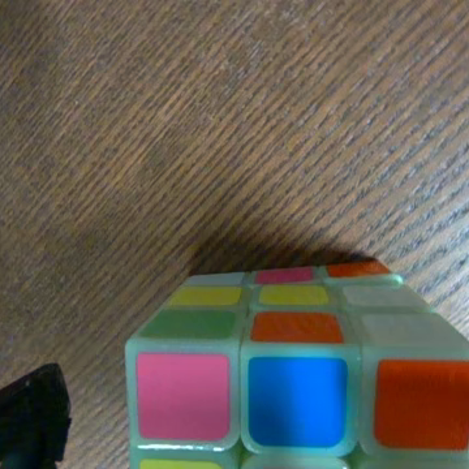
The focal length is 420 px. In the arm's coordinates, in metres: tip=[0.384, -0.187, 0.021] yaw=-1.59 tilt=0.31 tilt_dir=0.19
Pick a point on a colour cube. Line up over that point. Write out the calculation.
Colour cube: at (298, 364)
Where the gripper would land: (258, 388)
Error right in the image ≈ 0.009 m
Error up in the image ≈ 0.019 m
Image right, in the arm's axes = (cos(yaw), sin(yaw)) = (cos(-1.59), sin(-1.59)) = (-0.019, -1.000)
Image up, in the arm's axes = (-sin(yaw), cos(yaw)) = (1.000, -0.019)
Move = error right × image right + error up × image up = 0.009 × (-0.019, -1.000) + 0.019 × (1.000, -0.019) = (0.019, -0.009) m
Goal = tip + move = (0.384, -0.187) + (0.019, -0.009) = (0.403, -0.196) m
Distance to move = √(0.019² + (-0.009)²) = 0.021 m
Lined up to begin with (within 0.02 m)? 0.021 ≥ 0.02, so no
